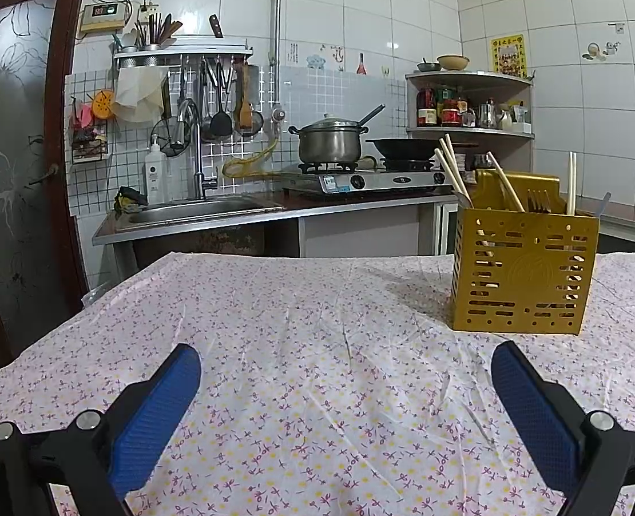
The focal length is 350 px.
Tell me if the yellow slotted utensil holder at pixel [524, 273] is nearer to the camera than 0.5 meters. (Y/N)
Y
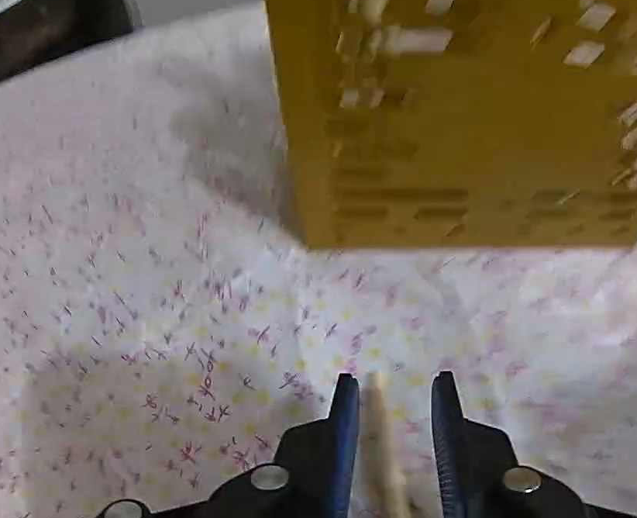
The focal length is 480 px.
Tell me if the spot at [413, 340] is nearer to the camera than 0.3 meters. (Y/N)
Y
